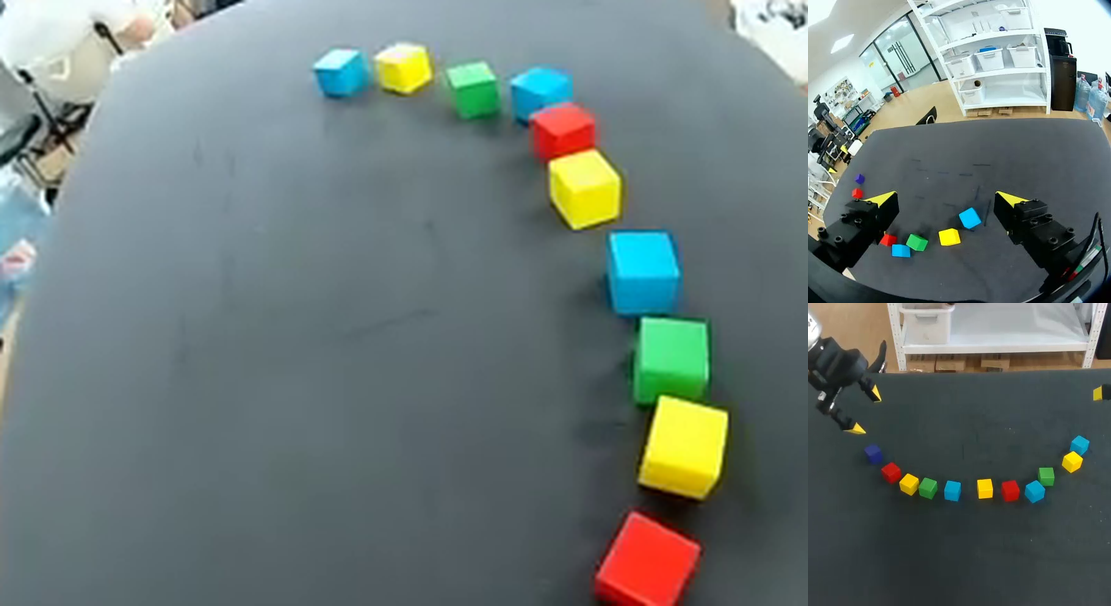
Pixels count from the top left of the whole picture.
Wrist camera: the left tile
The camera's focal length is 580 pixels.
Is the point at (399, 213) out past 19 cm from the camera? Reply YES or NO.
YES
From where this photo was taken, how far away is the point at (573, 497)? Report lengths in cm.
It's 23.3 cm away.
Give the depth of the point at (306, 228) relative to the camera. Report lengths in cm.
I'd say 38.4 cm.
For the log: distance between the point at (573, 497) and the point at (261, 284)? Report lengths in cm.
Close to 22.9 cm.
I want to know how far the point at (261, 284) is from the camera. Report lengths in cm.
Roughly 36.3 cm from the viewpoint.
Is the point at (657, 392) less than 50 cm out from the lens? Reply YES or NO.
YES
